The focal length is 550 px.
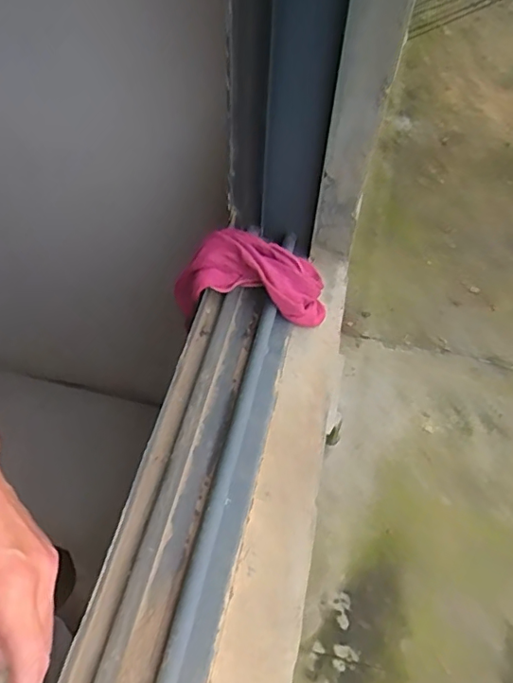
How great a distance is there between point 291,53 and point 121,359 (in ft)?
2.997

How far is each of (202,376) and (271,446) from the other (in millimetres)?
85

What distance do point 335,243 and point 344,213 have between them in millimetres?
51

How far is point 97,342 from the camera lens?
1223 mm

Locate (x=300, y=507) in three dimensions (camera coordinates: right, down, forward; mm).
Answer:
(37, 139, 458)

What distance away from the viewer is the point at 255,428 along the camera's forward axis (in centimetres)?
47.0

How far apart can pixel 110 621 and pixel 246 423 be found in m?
0.178

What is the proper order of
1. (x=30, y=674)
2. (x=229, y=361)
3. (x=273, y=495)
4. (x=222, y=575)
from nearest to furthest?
1. (x=30, y=674)
2. (x=222, y=575)
3. (x=273, y=495)
4. (x=229, y=361)

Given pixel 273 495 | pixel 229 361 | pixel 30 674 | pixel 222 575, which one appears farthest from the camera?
pixel 229 361

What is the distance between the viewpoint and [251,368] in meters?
0.491

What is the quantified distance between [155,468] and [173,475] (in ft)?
0.076

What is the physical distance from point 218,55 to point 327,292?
0.251 meters

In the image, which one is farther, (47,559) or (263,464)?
(263,464)

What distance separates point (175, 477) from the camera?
16.63 inches

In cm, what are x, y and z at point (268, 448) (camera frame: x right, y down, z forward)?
(1.0, 9.3, 47.3)

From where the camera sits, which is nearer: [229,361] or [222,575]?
[222,575]

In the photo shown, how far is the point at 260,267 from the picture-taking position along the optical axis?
1.680 feet

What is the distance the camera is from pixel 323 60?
391 mm

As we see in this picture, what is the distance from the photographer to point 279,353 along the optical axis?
1.699 feet

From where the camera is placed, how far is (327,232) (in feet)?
1.897

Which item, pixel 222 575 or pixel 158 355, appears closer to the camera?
pixel 222 575

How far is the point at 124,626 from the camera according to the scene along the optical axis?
366mm

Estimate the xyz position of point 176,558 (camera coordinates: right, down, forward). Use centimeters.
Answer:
(-5.9, 16.1, 40.7)
